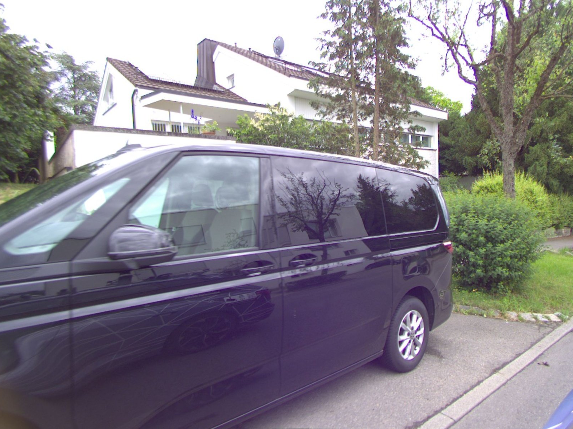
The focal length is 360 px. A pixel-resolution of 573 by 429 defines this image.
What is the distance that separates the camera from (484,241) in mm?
5322

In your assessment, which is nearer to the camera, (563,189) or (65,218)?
(65,218)

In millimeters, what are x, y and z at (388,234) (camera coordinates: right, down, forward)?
(853, 158, 2930)

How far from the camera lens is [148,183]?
186 centimetres

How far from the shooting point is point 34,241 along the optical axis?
61.5 inches

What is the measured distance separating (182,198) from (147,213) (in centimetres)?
180

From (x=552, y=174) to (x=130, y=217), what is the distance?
20901mm

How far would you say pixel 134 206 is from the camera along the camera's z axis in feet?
6.08

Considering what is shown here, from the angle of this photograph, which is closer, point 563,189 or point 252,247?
point 252,247

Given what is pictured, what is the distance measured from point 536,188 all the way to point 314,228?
15709 millimetres

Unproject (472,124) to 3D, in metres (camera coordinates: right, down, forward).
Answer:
(12.18, -5.67, 22.76)

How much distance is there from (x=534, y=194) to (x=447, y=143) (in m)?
11.8

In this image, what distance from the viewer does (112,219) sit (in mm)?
1711

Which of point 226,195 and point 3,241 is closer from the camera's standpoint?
point 3,241

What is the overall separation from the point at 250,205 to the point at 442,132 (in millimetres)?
22459

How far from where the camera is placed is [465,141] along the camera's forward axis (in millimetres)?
20544

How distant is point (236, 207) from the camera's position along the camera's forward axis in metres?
2.13

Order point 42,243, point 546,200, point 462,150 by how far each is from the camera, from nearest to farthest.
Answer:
point 42,243, point 546,200, point 462,150

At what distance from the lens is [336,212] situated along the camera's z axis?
316 cm

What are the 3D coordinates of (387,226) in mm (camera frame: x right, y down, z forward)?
(882, 102, 3059)

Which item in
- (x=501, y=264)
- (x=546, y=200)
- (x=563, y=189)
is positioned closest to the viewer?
(x=501, y=264)

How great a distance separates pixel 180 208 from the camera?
347 cm

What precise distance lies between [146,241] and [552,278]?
23.0ft
